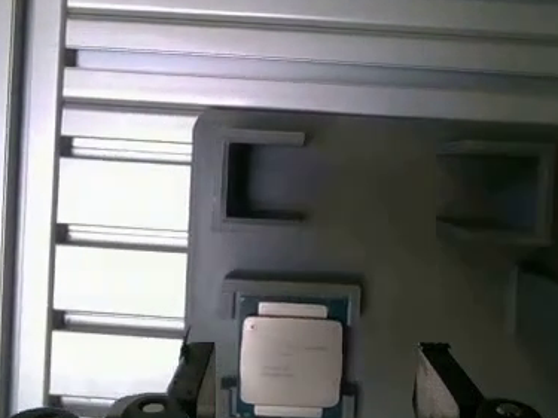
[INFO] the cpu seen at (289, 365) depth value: 248 mm
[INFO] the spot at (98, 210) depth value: 265 mm
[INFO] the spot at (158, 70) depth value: 260 mm
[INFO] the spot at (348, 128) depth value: 256 mm
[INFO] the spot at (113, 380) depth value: 272 mm
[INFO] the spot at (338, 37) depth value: 257 mm
